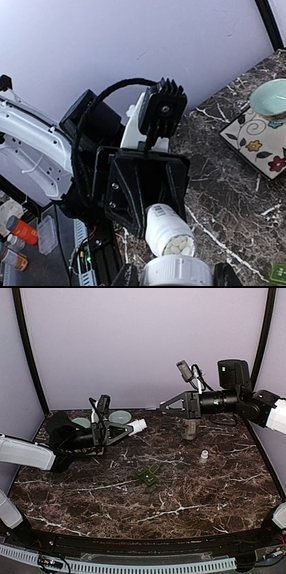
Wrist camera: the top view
Input: Find the distance between the flowered square plate at column 281, row 133 and the camera. I need it in centimetres. Round it. Tell me briefly.
Output: The camera is 50 centimetres from the flowered square plate at column 281, row 133.
Input: If you stretched a string from pixel column 55, row 93 straight to the flowered square plate at column 281, row 133, how long would it be, in centimetres? Round it. Tell me briefly.
Output: approx 59 centimetres
Input: From this vantage point, how far off is pixel column 265, row 272, in centimetres? Round it. Tell me briefly.
Output: Pixel column 265, row 272 sits about 35 centimetres away.
Input: Camera-to-pixel column 259, row 172 range, in centimetres? Round it. Tell me briefly.
Output: I'd estimate 47 centimetres.
Input: Range to pixel column 273, row 250, in centimetres? Round it. Tell me briefly.
Output: Estimated at 37 centimetres.
Input: Estimate depth: pixel column 7, row 224. I need it in centimetres. Round it. Tell me briefly.
Output: Pixel column 7, row 224 sits about 72 centimetres away.
Input: Let me know the depth of pixel column 21, row 285. I need it in centimetres. Round it. Tell me briefly.
Output: I'd say 66 centimetres.
